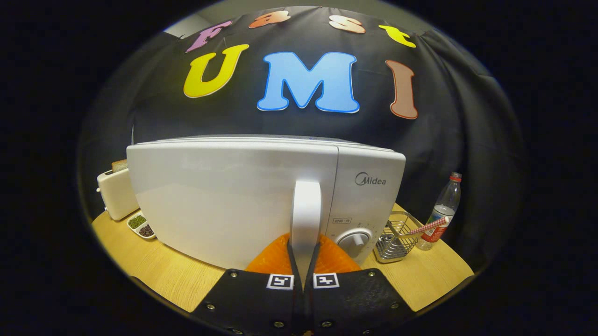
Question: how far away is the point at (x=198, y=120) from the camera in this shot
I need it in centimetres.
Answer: 44.1

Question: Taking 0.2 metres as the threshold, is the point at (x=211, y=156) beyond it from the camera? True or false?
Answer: False

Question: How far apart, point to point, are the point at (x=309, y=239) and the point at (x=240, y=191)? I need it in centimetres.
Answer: 7.2

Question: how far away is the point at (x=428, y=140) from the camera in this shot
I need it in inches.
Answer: 16.8

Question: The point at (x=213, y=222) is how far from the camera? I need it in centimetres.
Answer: 13.3

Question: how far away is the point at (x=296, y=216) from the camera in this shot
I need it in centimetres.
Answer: 10.2

